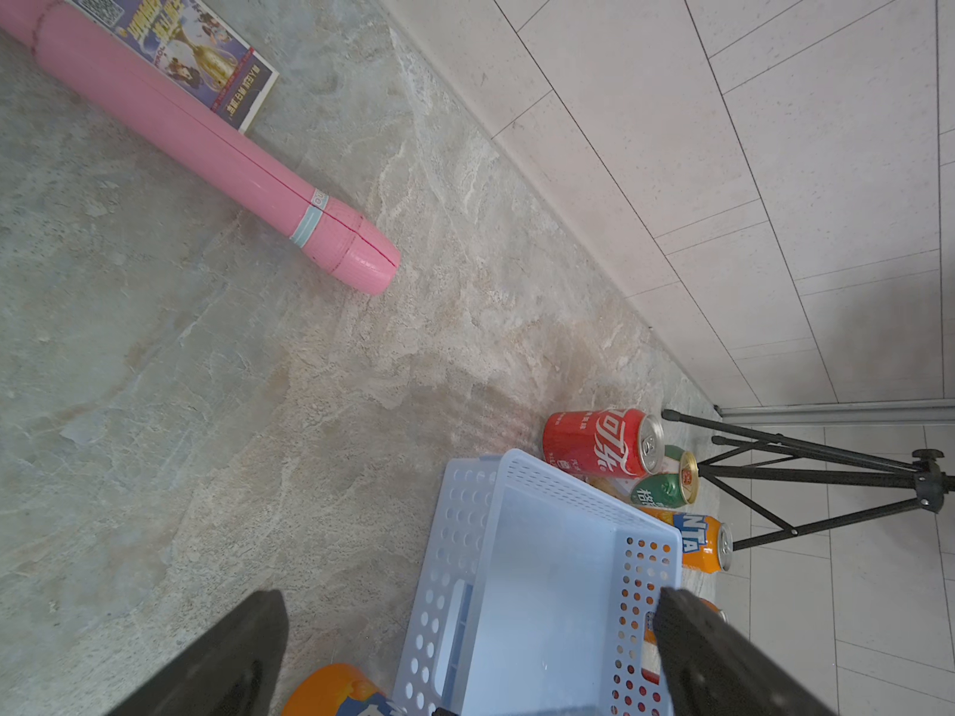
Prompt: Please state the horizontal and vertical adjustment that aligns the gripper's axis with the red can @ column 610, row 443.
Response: 129 millimeters right, 134 millimeters down

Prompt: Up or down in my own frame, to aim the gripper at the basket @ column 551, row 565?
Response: down

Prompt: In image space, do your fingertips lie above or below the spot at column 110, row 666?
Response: above

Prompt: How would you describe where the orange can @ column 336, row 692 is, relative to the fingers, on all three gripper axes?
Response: 83 millimeters left, 183 millimeters down, 73 millimeters forward

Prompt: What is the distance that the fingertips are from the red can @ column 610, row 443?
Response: about 307 millimeters

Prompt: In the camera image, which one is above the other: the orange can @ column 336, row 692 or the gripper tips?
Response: the gripper tips

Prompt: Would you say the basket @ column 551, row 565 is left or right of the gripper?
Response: right

